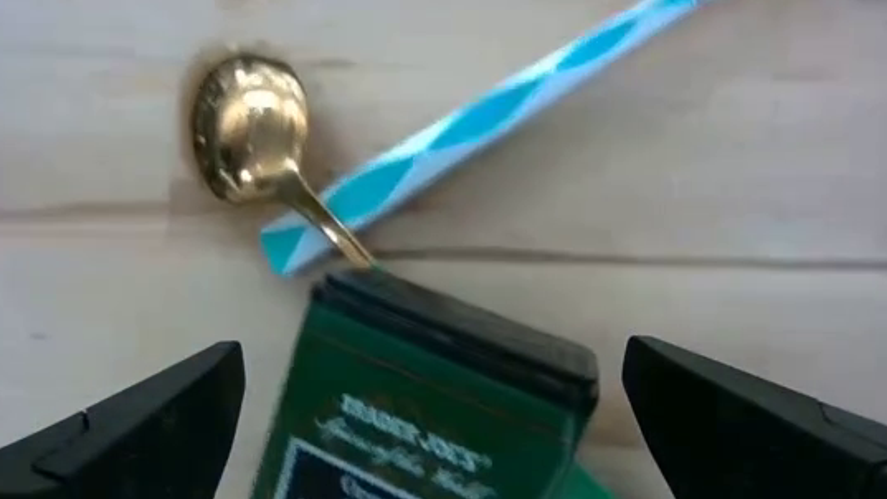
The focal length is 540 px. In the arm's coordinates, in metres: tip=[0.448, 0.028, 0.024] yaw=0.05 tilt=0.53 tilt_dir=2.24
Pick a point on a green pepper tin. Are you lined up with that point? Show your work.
Green pepper tin: pixel (408, 443)
Where the gripper would land: (449, 370)
Error right in the image ≈ -0.006 m
Error up in the image ≈ -0.013 m
Image right, in the arm's axes = (cos(yaw), sin(yaw)) = (cos(0.05), sin(0.05)) = (0.999, 0.050)
Image up, in the arm's axes = (-sin(yaw), cos(yaw)) = (-0.050, 0.999)
Move = error right * image right + error up * image up = -0.006 * (0.999, 0.050) + (-0.013) * (-0.050, 0.999) = (-0.005, -0.013) m
New position = tip + move = (0.448, 0.028) + (-0.005, -0.013) = (0.443, 0.015) m
Length of the move = sqrt((-0.005)^2 + (-0.013)^2) = 0.014 m
Lined up (within 0.02 m)? 0.014 < 0.02, so yes
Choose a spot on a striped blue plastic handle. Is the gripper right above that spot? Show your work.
Striped blue plastic handle: pixel (514, 91)
Where the gripper would land: (449, 370)
Error right in the image ≈ 0.011 m
Error up in the image ≈ 0.065 m
Image right, in the arm's axes = (cos(yaw), sin(yaw)) = (cos(0.05), sin(0.05)) = (0.999, 0.050)
Image up, in the arm's axes = (-sin(yaw), cos(yaw)) = (-0.050, 0.999)
Move = error right * image right + error up * image up = 0.011 * (0.999, 0.050) + 0.065 * (-0.050, 0.999) = (0.008, 0.065) m
New position = tip + move = (0.448, 0.028) + (0.008, 0.065) = (0.456, 0.093) m
Length of the move = sqrt(0.008^2 + 0.065^2) = 0.065 m
Lined up (within 0.02 m)? 0.065 >= 0.02, so no
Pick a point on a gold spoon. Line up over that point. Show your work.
Gold spoon: pixel (255, 124)
Where the gripper would land: (449, 370)
Error right in the image ≈ -0.062 m
Error up in the image ≈ 0.065 m
Image right, in the arm's axes = (cos(yaw), sin(yaw)) = (cos(0.05), sin(0.05)) = (0.999, 0.050)
Image up, in the arm's axes = (-sin(yaw), cos(yaw)) = (-0.050, 0.999)
Move = error right * image right + error up * image up = -0.062 * (0.999, 0.050) + 0.065 * (-0.050, 0.999) = (-0.065, 0.062) m
New position = tip + move = (0.448, 0.028) + (-0.065, 0.062) = (0.383, 0.090) m
Length of the move = sqrt((-0.065)^2 + 0.062^2) = 0.090 m
Lined up before moving (within 0.02 m)? 0.090 >= 0.02, so no
